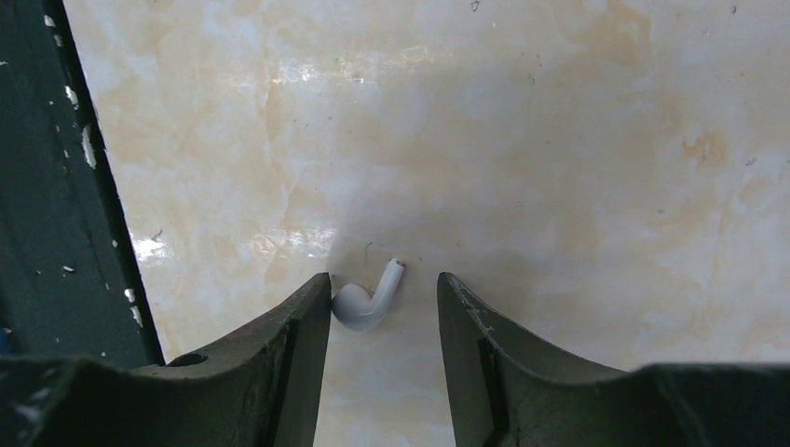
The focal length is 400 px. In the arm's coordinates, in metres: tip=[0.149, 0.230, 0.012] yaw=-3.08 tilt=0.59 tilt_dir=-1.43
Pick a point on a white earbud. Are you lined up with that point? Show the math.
White earbud: at (358, 309)
Going straight down, the gripper lands at: (385, 277)
Offset right in the image ≈ -0.011 m
Offset up in the image ≈ -0.013 m
Image right, in the arm's axes = (cos(yaw), sin(yaw)) = (cos(-3.08), sin(-3.08)) = (-0.998, -0.062)
Image up, in the arm's axes = (-sin(yaw), cos(yaw)) = (0.062, -0.998)
Move = offset right × image right + offset up × image up = -0.011 × (-0.998, -0.062) + (-0.013) × (0.062, -0.998) = (0.010, 0.014) m
Goal = tip + move = (0.149, 0.230) + (0.010, 0.014) = (0.159, 0.244) m
Length of the move = √(0.010² + 0.014²) = 0.017 m
Lined up (within 0.02 m)? 0.017 < 0.02, so yes
